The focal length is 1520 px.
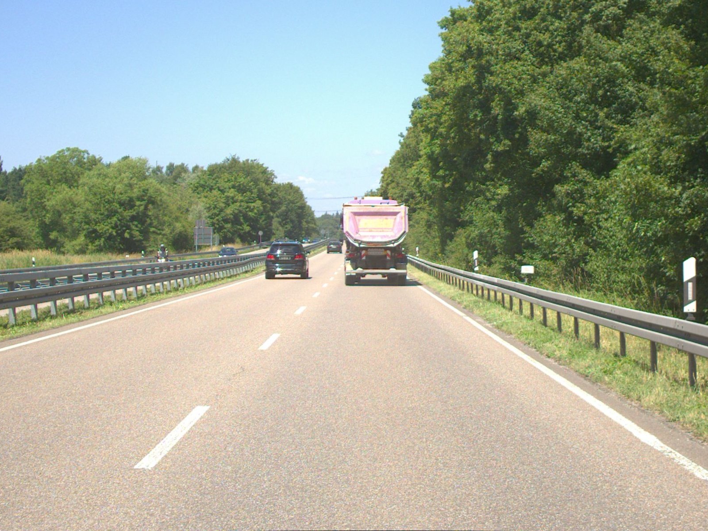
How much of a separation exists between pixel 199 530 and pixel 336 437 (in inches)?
154

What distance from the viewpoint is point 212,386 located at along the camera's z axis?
16068 millimetres

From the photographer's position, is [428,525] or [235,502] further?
[235,502]

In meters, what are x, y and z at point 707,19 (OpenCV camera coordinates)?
(5.88, -4.06, 25.13)

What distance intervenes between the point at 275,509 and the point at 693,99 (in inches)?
561

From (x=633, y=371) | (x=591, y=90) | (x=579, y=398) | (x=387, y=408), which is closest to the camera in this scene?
(x=387, y=408)

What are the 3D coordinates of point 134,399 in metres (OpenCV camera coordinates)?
(-2.13, 1.29, 14.76)

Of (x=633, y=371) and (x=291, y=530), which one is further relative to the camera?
(x=633, y=371)

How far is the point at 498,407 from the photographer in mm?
14332

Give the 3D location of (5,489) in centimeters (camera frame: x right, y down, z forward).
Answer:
(-214, 137, 936)

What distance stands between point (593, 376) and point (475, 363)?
2.24 m

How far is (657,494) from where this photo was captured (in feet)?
30.8

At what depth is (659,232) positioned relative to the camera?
85.9 feet

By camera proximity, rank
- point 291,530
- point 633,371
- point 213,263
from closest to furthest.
point 291,530 < point 633,371 < point 213,263

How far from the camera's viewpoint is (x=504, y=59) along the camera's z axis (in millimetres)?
47486

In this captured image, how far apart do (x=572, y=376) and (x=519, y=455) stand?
22.8 feet

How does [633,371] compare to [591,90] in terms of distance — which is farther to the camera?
[591,90]

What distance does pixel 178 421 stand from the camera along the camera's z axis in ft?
42.4

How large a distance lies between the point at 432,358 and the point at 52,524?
1230 cm

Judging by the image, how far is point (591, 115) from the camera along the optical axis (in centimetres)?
3724

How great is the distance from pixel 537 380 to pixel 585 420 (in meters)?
4.13

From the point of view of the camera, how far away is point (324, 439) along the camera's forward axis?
11.8 meters

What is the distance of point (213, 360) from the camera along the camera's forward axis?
1977cm
